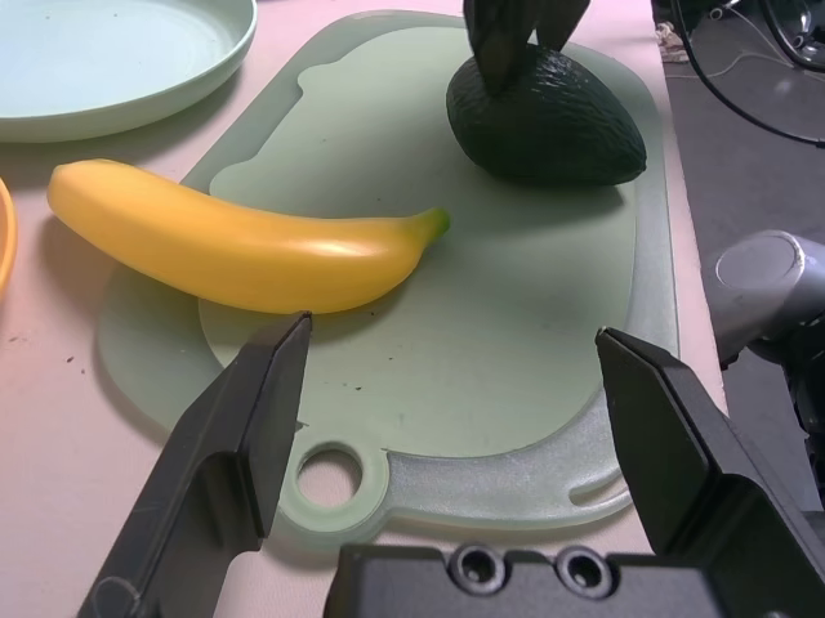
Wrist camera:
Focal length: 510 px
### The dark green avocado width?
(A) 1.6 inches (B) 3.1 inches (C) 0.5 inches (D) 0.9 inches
B

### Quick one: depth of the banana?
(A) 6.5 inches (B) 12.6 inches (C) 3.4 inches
A

